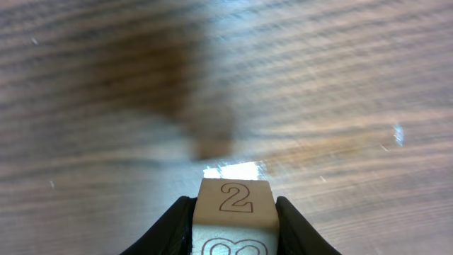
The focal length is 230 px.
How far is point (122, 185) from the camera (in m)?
0.13
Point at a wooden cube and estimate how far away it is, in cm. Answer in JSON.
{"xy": [235, 227], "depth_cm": 7.6}
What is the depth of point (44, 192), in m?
0.12
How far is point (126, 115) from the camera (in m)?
0.11
